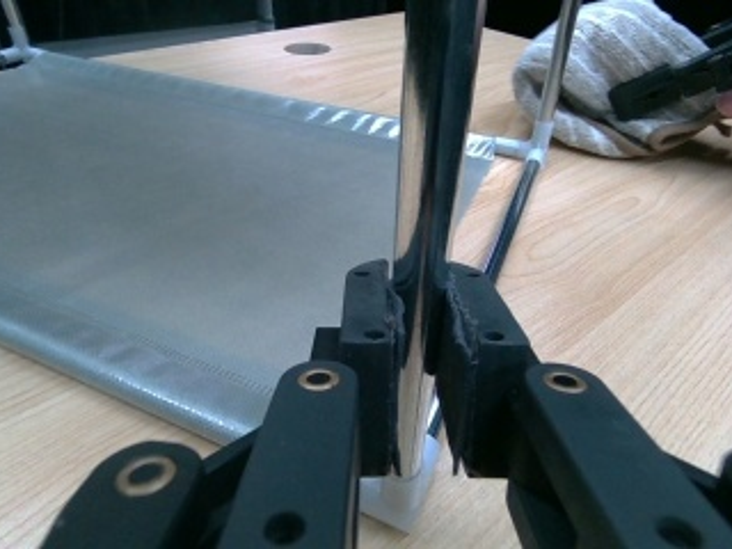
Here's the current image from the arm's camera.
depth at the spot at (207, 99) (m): 0.402
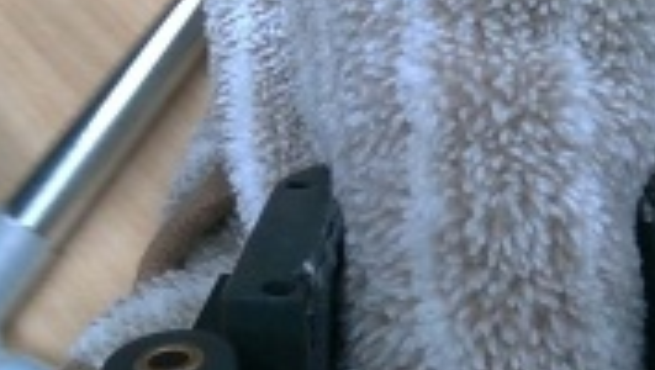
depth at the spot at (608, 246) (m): 0.079
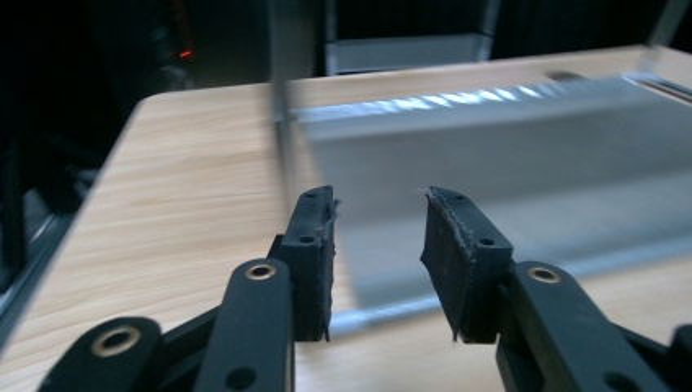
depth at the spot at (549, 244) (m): 0.233
